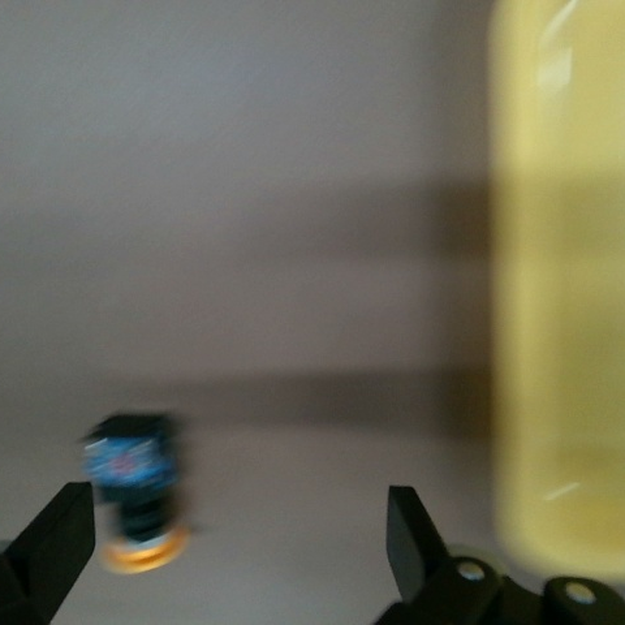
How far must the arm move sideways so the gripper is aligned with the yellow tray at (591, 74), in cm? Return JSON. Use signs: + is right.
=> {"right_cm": 13.0}
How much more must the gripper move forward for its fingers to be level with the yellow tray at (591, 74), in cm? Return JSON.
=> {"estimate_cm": 4.1}
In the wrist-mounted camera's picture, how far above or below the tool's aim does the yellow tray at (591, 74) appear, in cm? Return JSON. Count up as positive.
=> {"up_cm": 14.7}
